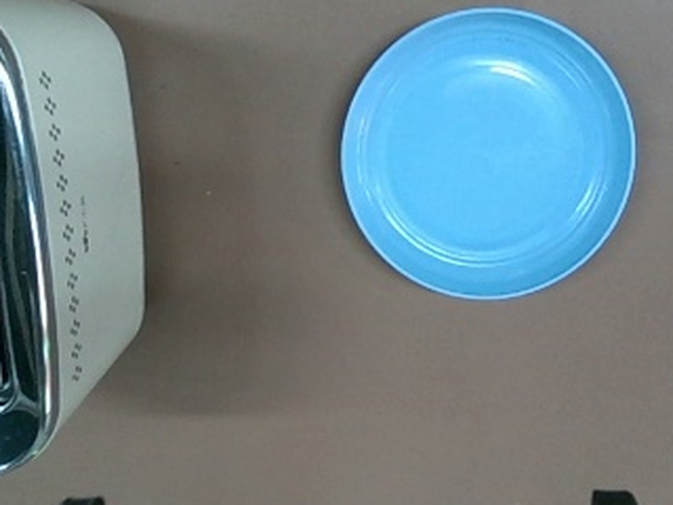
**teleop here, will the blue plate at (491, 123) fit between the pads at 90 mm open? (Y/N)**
N.

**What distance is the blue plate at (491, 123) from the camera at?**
The camera is 56.0 cm from the blue plate at (491, 123).

